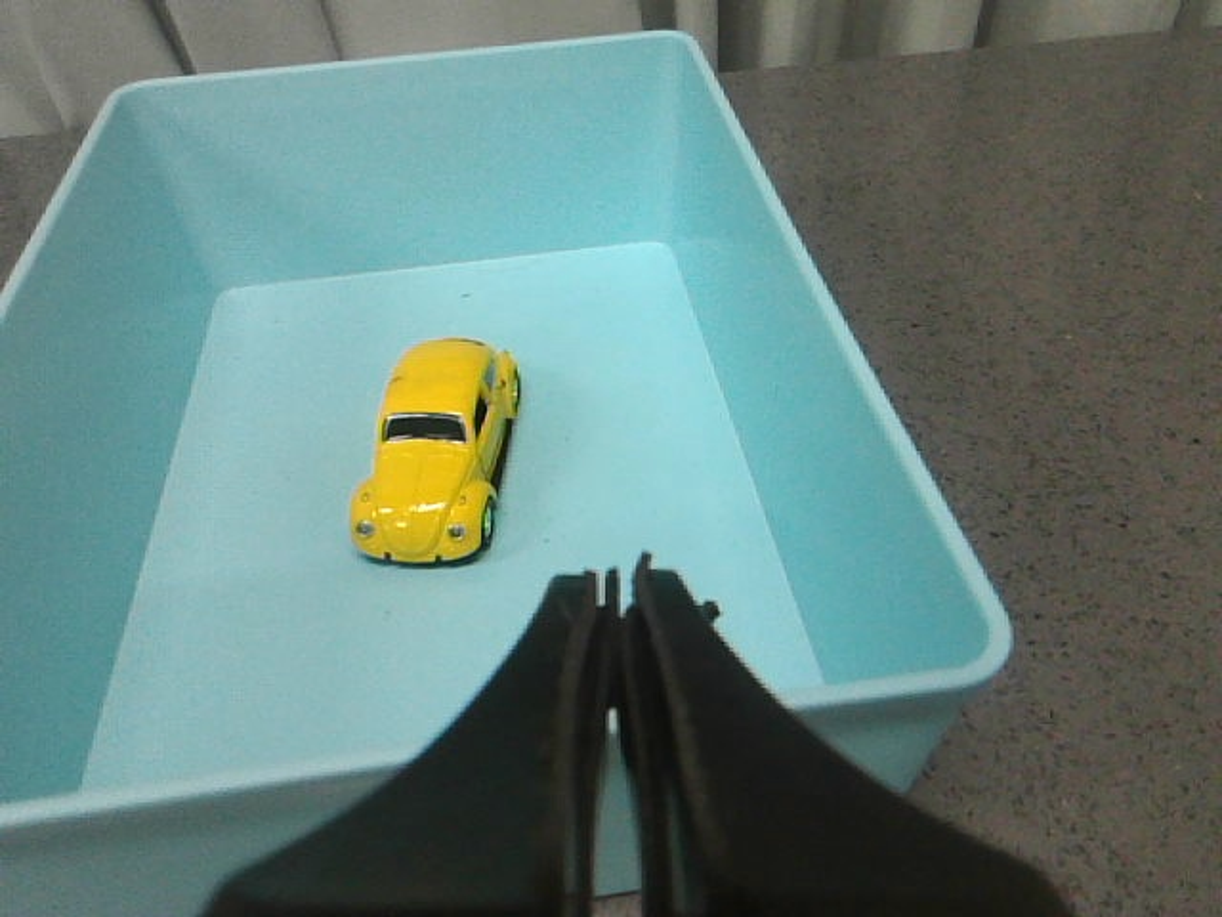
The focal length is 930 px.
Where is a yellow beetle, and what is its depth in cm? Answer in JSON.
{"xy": [426, 507], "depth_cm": 31.4}
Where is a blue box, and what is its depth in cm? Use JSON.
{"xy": [252, 237], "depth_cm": 43.2}
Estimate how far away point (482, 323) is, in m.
0.423
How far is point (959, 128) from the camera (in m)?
0.547
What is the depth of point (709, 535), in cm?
33.1
